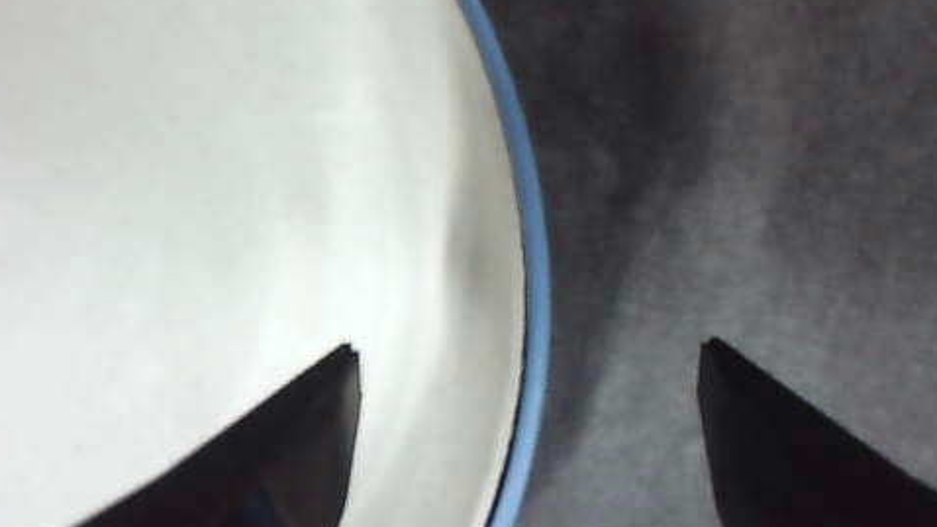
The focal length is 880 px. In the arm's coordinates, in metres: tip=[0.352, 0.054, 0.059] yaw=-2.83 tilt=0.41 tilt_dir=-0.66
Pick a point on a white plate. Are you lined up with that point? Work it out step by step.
White plate: at (157, 143)
Where the gripper would land: (544, 357)
Offset right in the image ~ -0.076 m
Offset up in the image ~ 0.030 m
Image right, in the arm's axes = (cos(yaw), sin(yaw)) = (cos(-2.83), sin(-2.83)) = (-0.952, -0.307)
Image up, in the arm's axes = (-sin(yaw), cos(yaw)) = (0.307, -0.952)
Move = offset right * image right + offset up * image up = -0.076 * (-0.952, -0.307) + 0.030 * (0.307, -0.952) = (0.082, -0.005) m
New position = tip + move = (0.352, 0.054) + (0.082, -0.005) = (0.434, 0.049) m
Distance to move = sqrt(0.082**2 + (-0.005)**2) = 0.082 m
Lined up (within 0.02 m)? 0.082 >= 0.02, so no
